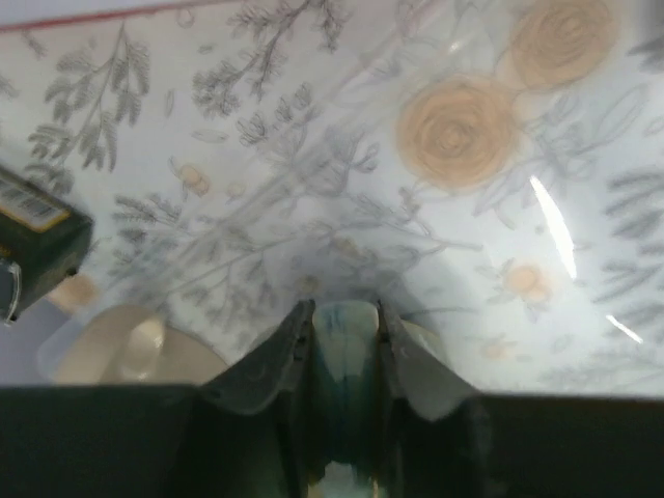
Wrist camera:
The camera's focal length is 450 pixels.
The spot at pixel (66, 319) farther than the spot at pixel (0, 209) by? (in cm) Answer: approx. 8.1 cm
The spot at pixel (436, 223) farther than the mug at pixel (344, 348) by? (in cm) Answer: approx. 5.6 cm
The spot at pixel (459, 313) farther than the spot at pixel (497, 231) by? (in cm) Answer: approx. 2.7 cm
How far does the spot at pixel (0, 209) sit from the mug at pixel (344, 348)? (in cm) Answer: approx. 17.2 cm
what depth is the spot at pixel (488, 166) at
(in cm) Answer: approx. 15.2 cm
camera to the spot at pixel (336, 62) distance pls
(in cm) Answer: approx. 14.6 cm
